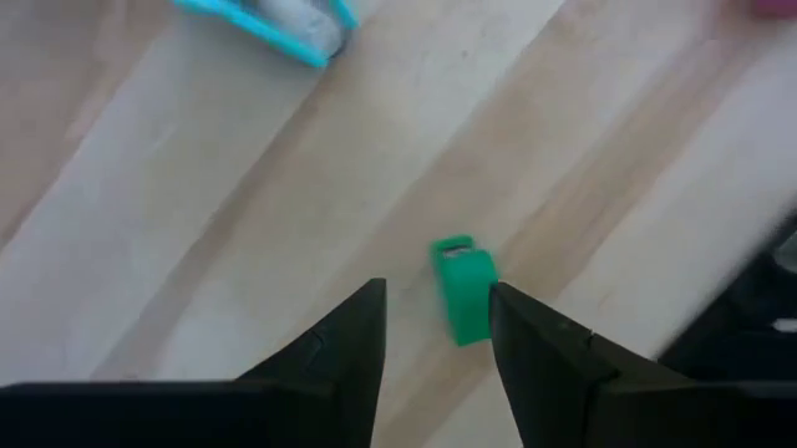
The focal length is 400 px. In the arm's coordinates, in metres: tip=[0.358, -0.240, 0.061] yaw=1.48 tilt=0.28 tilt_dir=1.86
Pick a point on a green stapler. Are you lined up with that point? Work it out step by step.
Green stapler: at (463, 290)
Where the gripper would land: (401, 253)
Error right in the image ≈ 0.016 m
Error up in the image ≈ -0.008 m
Image right, in the arm's axes = (cos(yaw), sin(yaw)) = (cos(1.48), sin(1.48)) = (0.091, 0.996)
Image up, in the arm's axes = (-sin(yaw), cos(yaw)) = (-0.996, 0.091)
Move = error right * image right + error up * image up = 0.016 * (0.091, 0.996) + (-0.008) * (-0.996, 0.091) = (0.009, 0.015) m
New position = tip + move = (0.358, -0.240) + (0.009, 0.015) = (0.367, -0.225) m
Distance to move = sqrt(0.009^2 + 0.015^2) = 0.017 m
Lined up (within 0.02 m)? 0.017 < 0.02, so yes
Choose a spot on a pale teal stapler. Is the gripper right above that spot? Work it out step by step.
Pale teal stapler: at (280, 23)
Where the gripper would land: (401, 253)
Error right in the image ≈ -0.037 m
Error up in the image ≈ 0.075 m
Image right, in the arm's axes = (cos(yaw), sin(yaw)) = (cos(1.48), sin(1.48)) = (0.091, 0.996)
Image up, in the arm's axes = (-sin(yaw), cos(yaw)) = (-0.996, 0.091)
Move = error right * image right + error up * image up = -0.037 * (0.091, 0.996) + 0.075 * (-0.996, 0.091) = (-0.078, -0.030) m
New position = tip + move = (0.358, -0.240) + (-0.078, -0.030) = (0.280, -0.270) m
Distance to move = sqrt((-0.078)^2 + (-0.030)^2) = 0.084 m
Lined up (within 0.02 m)? 0.084 >= 0.02, so no
